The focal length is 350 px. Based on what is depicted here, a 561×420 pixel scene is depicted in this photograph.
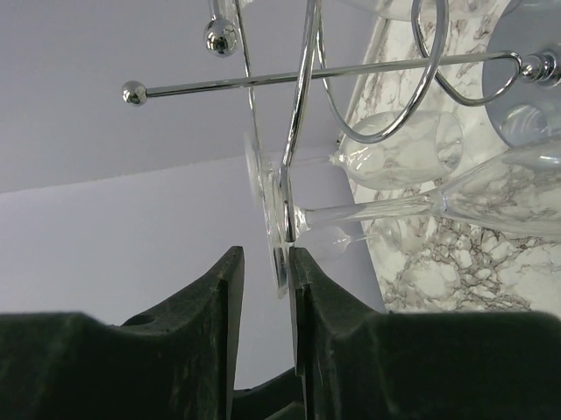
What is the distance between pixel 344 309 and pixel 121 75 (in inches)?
22.95

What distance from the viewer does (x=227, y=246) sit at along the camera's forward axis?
0.739 metres

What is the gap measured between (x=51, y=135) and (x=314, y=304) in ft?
2.352

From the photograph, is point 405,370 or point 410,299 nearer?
point 405,370

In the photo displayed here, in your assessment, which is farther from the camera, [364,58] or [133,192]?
[133,192]

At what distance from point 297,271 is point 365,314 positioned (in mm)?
38

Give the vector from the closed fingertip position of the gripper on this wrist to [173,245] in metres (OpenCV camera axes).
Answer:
(-0.225, 0.054, 0.584)

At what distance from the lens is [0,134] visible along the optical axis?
23.70 inches

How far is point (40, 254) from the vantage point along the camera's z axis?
71.2 cm

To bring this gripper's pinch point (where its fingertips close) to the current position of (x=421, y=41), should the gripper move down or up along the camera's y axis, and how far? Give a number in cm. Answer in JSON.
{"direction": "up", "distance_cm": 14.5}

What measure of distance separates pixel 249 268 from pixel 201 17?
463 millimetres

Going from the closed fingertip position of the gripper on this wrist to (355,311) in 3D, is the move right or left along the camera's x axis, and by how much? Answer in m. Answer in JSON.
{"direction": "right", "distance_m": 0.024}

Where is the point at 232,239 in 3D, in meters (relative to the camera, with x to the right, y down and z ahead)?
(-0.107, 0.060, 0.745)

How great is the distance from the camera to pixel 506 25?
0.273 metres

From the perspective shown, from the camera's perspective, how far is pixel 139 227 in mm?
744

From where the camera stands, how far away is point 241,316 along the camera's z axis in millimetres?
686

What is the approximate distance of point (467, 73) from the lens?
35.8cm

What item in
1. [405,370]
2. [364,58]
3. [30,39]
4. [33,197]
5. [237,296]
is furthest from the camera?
[33,197]

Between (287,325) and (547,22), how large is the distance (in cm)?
59.7

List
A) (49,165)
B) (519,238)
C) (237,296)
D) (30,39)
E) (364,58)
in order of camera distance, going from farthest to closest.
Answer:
(49,165) → (364,58) → (30,39) → (519,238) → (237,296)

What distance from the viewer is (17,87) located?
521 mm

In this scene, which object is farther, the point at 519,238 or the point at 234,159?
the point at 234,159

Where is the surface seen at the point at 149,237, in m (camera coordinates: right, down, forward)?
(-0.284, 0.056, 0.738)

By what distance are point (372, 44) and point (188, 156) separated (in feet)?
1.472

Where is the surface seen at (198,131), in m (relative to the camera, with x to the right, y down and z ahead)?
(-0.172, -0.165, 0.710)

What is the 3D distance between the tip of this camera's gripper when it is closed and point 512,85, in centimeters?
23.3

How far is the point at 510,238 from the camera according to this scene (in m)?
0.333
